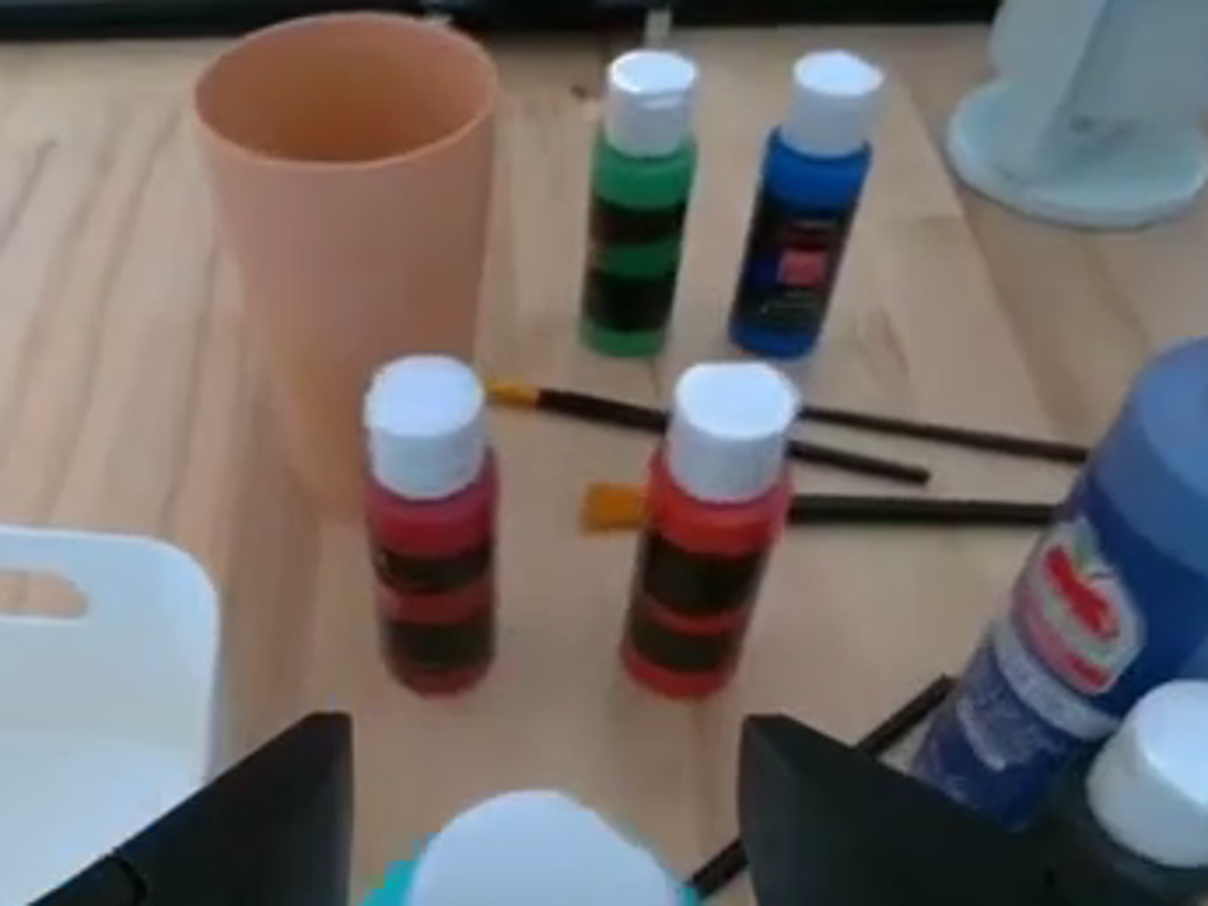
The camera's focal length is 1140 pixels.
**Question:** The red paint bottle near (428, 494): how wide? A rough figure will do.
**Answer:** 3 cm

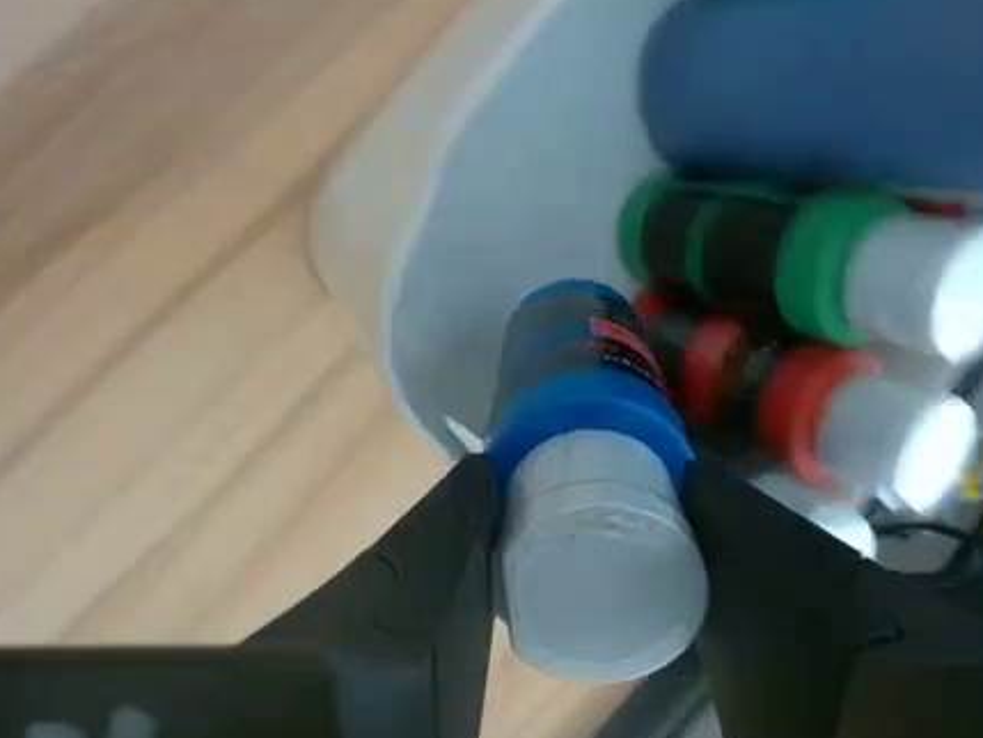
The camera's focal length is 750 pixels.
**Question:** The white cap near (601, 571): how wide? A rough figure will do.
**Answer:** 2 cm

